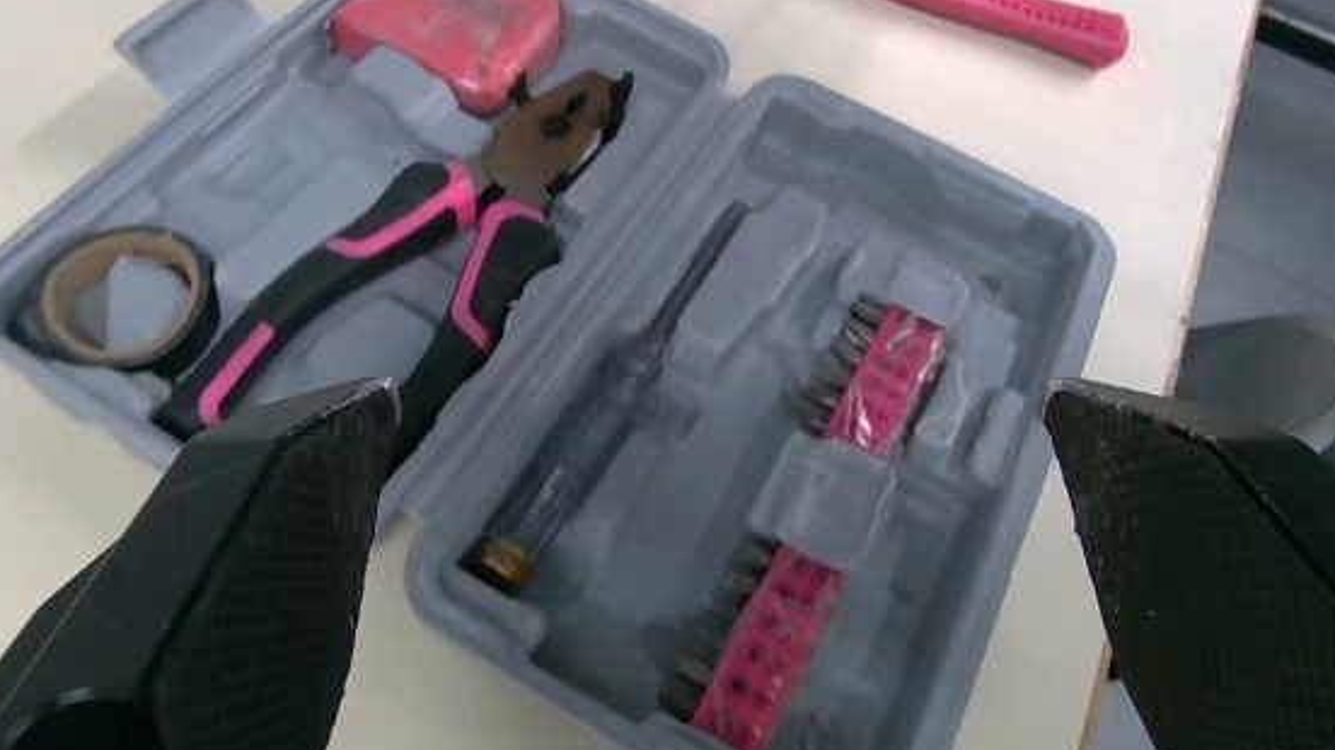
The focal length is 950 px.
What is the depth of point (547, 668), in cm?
20.3
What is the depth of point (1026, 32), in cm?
35.0
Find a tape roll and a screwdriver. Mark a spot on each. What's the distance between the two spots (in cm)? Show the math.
Tape roll: pixel (47, 327), depth ≈ 22.4 cm
Screwdriver: pixel (591, 434), depth ≈ 23.2 cm
Difference in the image plane ≈ 13.3 cm
Depth difference = 23.2 − 22.4 = 0.8 cm
Distance = √(difference in the image plane² + depth difference²) = √(13.3² + 0.8²) = 13.3 cm
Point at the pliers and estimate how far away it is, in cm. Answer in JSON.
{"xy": [499, 192], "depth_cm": 26.4}
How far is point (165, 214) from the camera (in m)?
0.250
